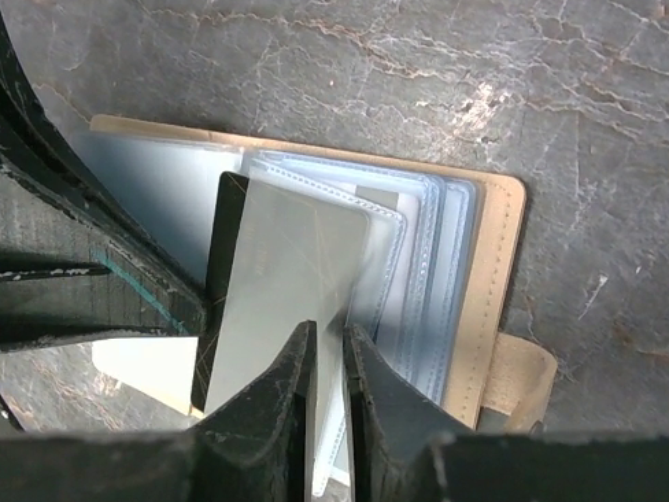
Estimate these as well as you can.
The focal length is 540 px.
Distance of point (183, 340) from the lens? Tell me briefly.
Answer: It's 19.5 cm away.
What's the depth to point (592, 203)? Tell me briefly.
Answer: Maybe 12.9 cm.
How far back from the lens is point (77, 339)? Tell me briefly.
Answer: Approximately 16.6 cm.
Of point (155, 344) and point (612, 423), which one is farther from the camera? Tell me briefly.
Answer: Point (155, 344) is the more distant one.
Judging from the image, how far is point (612, 423) from point (183, 340)? Tell me briefly.
Answer: Around 14.0 cm, point to point.
